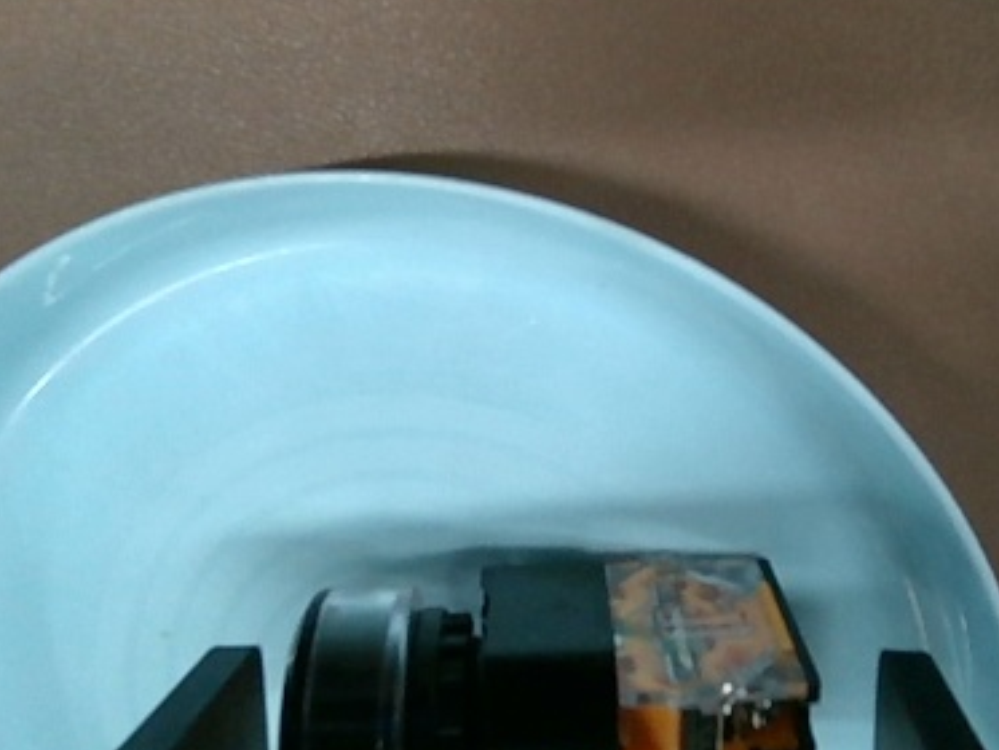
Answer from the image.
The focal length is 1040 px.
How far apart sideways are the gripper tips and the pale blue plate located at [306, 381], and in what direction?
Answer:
3.7 cm to the left
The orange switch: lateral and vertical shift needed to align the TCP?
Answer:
1.6 cm to the right, 1.9 cm up
